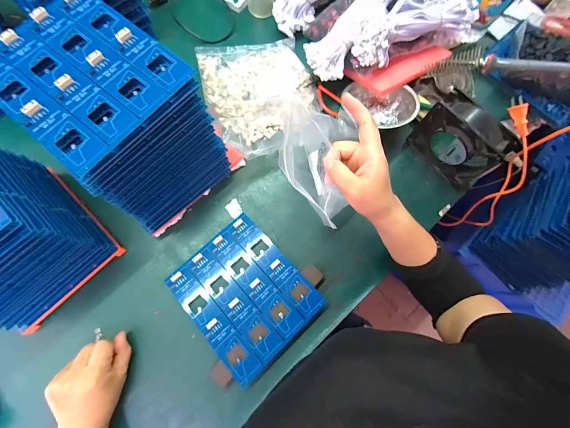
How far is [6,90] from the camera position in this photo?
0.932 feet

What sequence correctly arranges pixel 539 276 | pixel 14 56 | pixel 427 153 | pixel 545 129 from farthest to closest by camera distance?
pixel 539 276, pixel 545 129, pixel 427 153, pixel 14 56

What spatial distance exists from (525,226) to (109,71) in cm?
80.5

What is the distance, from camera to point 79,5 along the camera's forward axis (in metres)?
0.31

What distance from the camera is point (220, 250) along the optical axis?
1.443ft

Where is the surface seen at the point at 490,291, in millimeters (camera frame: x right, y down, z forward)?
(601, 225, 819)

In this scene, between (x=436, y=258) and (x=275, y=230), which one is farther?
(x=275, y=230)

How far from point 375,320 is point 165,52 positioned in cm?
129.3

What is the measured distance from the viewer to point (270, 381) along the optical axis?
1.302 feet

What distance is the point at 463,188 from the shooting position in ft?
1.54

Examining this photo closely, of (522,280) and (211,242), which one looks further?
(522,280)

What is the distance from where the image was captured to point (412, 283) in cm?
41.5

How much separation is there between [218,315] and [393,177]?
37.0cm

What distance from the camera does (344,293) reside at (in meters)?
0.44

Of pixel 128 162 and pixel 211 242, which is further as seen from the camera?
pixel 211 242

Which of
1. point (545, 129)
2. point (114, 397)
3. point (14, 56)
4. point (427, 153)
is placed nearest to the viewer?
point (14, 56)

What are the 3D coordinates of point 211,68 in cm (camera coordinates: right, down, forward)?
(-14.2, -27.9, 51.8)

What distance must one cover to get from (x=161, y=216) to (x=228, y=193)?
111mm

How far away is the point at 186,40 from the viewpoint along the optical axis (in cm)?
55.0

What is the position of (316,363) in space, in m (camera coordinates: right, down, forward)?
(0.031, 0.149, 0.281)

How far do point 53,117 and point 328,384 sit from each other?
376 millimetres

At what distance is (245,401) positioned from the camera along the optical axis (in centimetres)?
39.1

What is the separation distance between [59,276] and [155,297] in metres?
0.13
